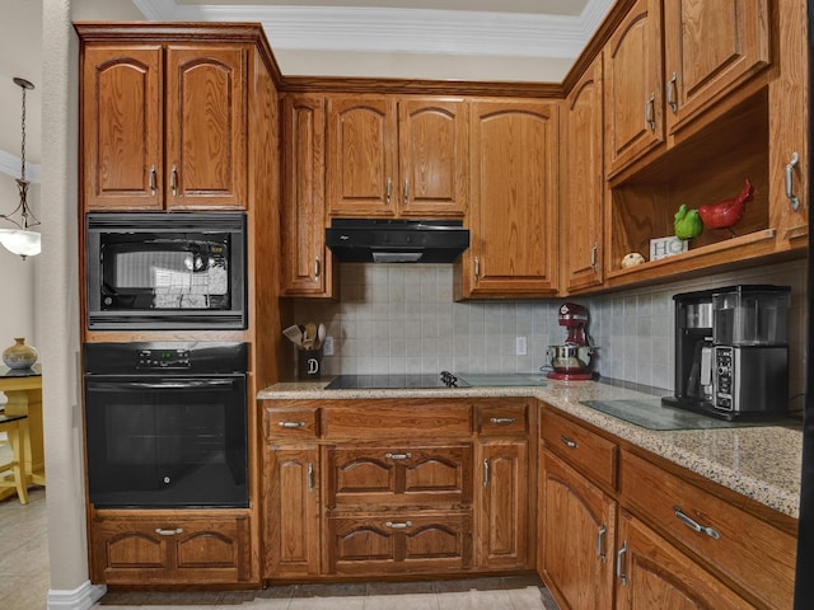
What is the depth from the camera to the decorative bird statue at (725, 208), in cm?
144.8
